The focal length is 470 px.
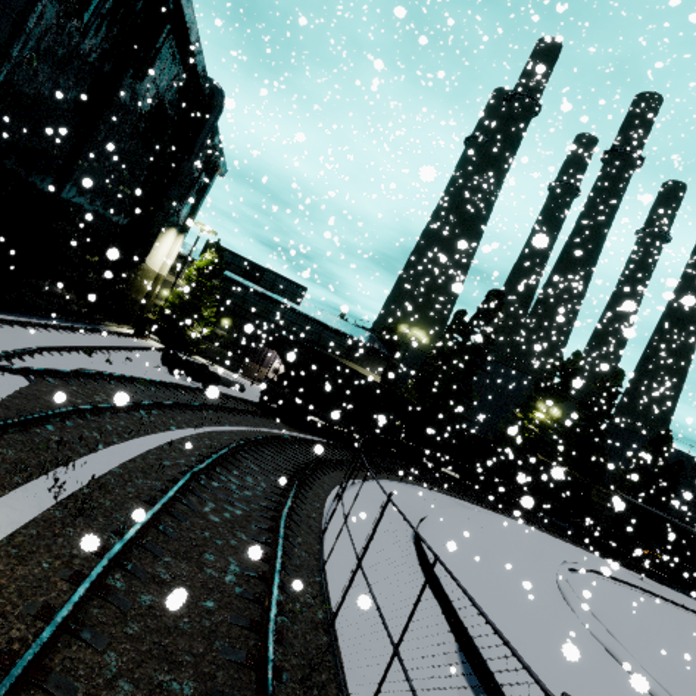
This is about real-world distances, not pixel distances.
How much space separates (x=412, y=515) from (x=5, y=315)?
18.1 m

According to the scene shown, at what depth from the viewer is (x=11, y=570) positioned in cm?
465

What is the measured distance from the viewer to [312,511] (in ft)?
40.3

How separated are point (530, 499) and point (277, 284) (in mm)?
41800

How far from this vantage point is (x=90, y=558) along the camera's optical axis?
17.8 ft

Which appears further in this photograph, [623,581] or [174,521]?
[623,581]

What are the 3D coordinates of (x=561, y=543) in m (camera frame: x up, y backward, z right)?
(-13.06, -33.80, 14.07)

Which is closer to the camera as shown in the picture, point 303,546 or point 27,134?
point 303,546

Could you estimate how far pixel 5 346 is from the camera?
39.6 feet

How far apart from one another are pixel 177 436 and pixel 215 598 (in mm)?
7626

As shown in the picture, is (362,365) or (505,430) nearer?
(362,365)

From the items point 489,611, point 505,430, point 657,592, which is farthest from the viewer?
point 505,430

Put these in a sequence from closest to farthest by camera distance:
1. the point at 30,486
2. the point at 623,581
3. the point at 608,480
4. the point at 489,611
the point at 30,486 → the point at 489,611 → the point at 623,581 → the point at 608,480

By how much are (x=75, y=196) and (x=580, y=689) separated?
23597mm

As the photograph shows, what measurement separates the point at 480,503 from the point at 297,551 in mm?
27717

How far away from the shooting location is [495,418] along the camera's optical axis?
5469 cm

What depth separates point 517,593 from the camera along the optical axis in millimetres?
14143

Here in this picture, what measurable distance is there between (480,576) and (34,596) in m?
12.4

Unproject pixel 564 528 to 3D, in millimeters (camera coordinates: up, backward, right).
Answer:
(-16643, -46577, 19673)

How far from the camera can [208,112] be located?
26977 millimetres

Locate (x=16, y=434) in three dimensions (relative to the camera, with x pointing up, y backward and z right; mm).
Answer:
(-1470, -7489, -5602)

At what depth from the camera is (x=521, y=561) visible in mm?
19597

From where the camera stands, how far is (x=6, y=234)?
54.1ft
